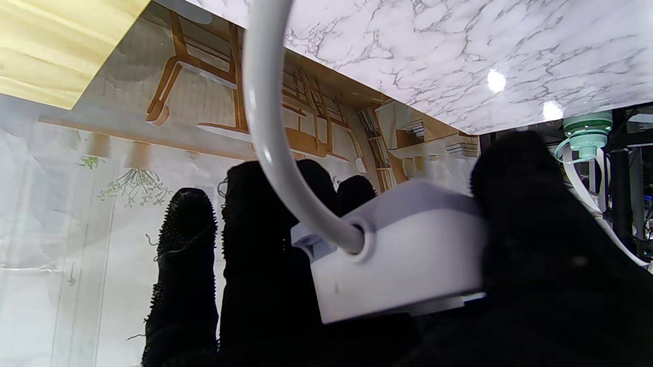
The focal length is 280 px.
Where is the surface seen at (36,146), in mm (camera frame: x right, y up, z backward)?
(-413, 60, -401)

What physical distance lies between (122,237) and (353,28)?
18.97 inches

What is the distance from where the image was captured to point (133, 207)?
1.516 ft

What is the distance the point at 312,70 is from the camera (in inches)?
33.95

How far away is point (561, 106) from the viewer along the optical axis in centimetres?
60.2

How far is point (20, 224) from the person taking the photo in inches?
14.80

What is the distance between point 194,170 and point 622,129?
1.000m

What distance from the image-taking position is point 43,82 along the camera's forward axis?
21.9 cm

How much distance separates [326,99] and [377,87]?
12.87 inches

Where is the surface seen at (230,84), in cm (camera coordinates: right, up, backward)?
(-19.9, 22.8, -62.4)

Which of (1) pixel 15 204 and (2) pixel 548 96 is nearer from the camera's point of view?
(1) pixel 15 204

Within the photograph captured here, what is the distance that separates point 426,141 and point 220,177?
3.016 ft

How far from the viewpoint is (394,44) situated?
43.3cm

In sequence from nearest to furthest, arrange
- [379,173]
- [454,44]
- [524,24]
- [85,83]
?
[85,83] → [524,24] → [454,44] → [379,173]

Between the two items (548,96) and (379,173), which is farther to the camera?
(379,173)

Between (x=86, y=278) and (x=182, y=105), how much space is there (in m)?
0.335

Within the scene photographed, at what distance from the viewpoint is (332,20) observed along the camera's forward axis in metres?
0.390

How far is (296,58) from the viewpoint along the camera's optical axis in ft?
2.677

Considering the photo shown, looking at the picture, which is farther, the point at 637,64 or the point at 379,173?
the point at 379,173

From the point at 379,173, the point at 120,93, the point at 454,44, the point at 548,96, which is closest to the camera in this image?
the point at 454,44

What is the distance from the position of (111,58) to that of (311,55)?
352 millimetres

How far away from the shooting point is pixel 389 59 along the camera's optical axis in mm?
474

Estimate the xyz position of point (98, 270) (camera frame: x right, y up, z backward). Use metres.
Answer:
(-0.334, -0.128, -0.417)
